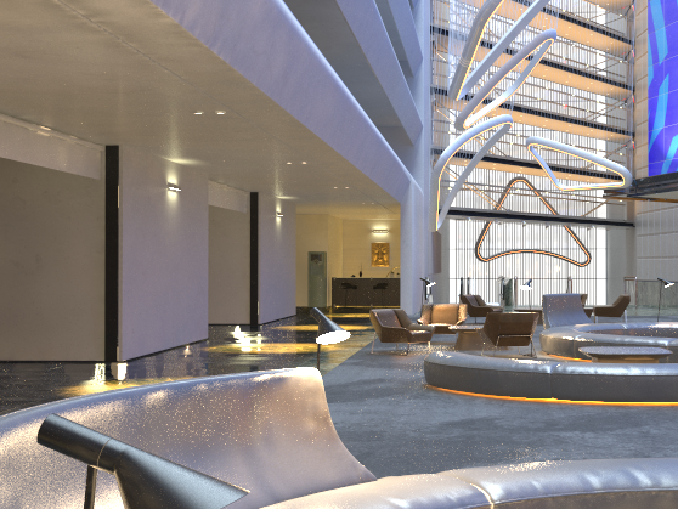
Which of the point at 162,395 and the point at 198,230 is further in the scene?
the point at 198,230

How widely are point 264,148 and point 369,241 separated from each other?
26875 millimetres

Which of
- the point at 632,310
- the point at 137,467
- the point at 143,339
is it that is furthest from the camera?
the point at 632,310

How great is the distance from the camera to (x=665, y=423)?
10123mm

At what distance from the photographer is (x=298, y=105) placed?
14.0 meters

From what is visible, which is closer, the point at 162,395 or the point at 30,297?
the point at 162,395

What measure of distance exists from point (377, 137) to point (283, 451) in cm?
1711

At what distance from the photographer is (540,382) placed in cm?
1177

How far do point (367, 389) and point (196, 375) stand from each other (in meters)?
3.01

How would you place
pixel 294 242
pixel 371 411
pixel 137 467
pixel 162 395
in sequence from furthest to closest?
pixel 294 242 → pixel 371 411 → pixel 162 395 → pixel 137 467

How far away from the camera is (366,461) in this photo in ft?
27.5

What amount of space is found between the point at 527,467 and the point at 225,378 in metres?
1.75

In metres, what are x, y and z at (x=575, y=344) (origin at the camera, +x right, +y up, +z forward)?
(3.75, -1.43, 16.87)

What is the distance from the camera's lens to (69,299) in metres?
17.5

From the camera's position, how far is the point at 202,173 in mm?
22267

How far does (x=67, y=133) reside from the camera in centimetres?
1601

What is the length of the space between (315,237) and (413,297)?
787 centimetres

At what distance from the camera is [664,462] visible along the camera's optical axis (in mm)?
5845

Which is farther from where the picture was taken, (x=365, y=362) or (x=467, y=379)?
(x=365, y=362)

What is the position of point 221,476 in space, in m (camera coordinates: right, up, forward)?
(-0.53, -1.02, 5.00)

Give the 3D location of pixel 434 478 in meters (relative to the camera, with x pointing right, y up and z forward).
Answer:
(0.49, -1.15, 5.51)

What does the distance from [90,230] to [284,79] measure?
5.97 metres

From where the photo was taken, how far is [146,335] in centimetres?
1859
